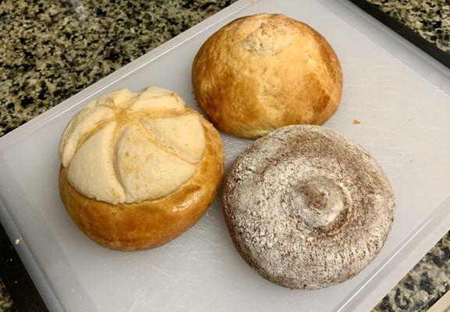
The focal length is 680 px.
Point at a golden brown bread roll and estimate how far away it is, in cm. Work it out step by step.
Position in the image: (139, 168)
Edges: (69, 213), (210, 124)
Size in pixels = sqrt((210 - 69)^2 + (213 - 124)^2) = 167 px
True size: about 11.2 cm
Distance = focal length * true size / size in pixels = 680 * 11.2 / 167 = 45.6 cm
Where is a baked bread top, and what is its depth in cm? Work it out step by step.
Position in the image: (267, 76)
Edges: (192, 78), (341, 73)
Size in pixels = sqrt((341 - 192)^2 + (78 - 73)^2) = 149 px
True size: about 11.1 cm
Distance = focal length * true size / size in pixels = 680 * 11.1 / 149 = 50.7 cm
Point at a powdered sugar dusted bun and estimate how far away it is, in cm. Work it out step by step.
Position in the image: (307, 207)
Edges: (226, 182), (388, 232)
Size in pixels = sqrt((388 - 226)^2 + (232 - 182)^2) = 170 px
True size: about 11.2 cm
Distance = focal length * true size / size in pixels = 680 * 11.2 / 170 = 44.8 cm
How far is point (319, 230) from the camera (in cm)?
44.1
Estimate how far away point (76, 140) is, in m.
0.468
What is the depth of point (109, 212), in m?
0.453
